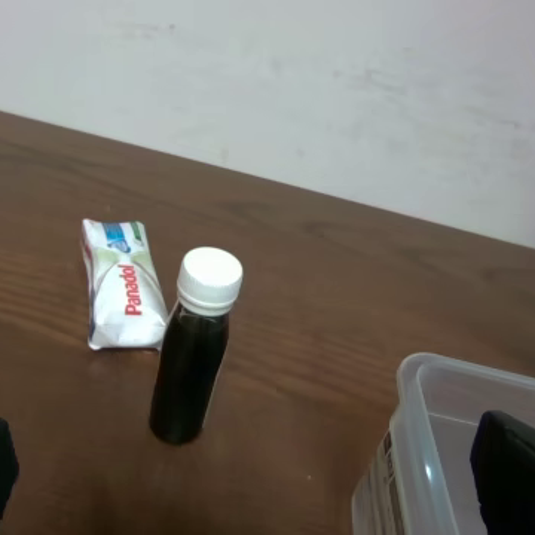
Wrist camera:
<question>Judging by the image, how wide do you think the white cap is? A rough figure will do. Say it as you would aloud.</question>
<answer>Twenty-eight millimetres.</answer>
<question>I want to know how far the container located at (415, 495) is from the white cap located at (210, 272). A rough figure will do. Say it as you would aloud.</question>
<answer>One hundred twenty millimetres.</answer>
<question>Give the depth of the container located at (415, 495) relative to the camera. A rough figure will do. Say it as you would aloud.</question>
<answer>One hundred sixty millimetres.</answer>
